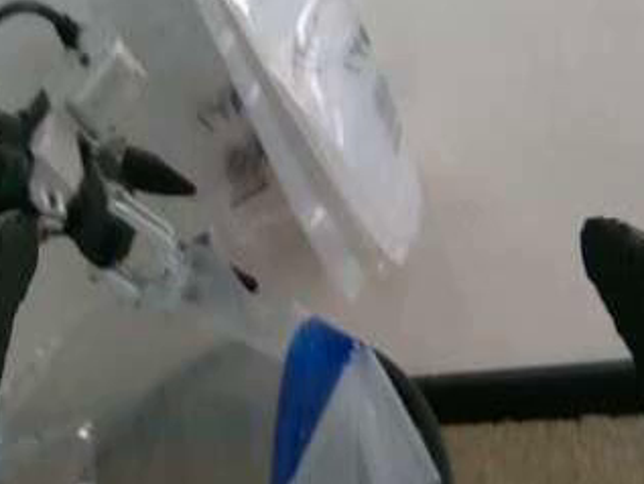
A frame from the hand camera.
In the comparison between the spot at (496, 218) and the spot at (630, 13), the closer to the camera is the spot at (630, 13).
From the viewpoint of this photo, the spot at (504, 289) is 0.658m away.
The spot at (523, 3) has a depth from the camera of 0.544m.
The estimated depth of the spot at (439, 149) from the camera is 0.608m.
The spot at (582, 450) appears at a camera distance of 0.680m.
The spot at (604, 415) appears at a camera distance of 0.692m.
